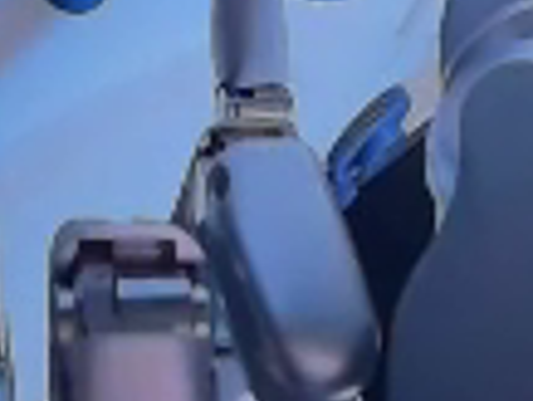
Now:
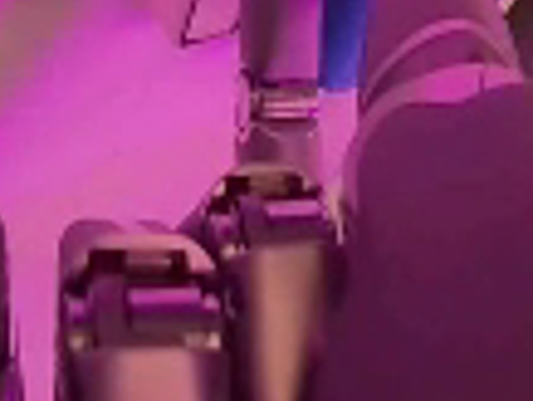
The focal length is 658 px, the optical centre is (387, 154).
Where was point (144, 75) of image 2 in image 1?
out of view
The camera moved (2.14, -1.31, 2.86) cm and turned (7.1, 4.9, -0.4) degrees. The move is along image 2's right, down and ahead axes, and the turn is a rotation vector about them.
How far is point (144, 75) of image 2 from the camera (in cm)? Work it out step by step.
Match in image 1: out of view, so can't triangulate
Depth by eye: about 16.1 cm
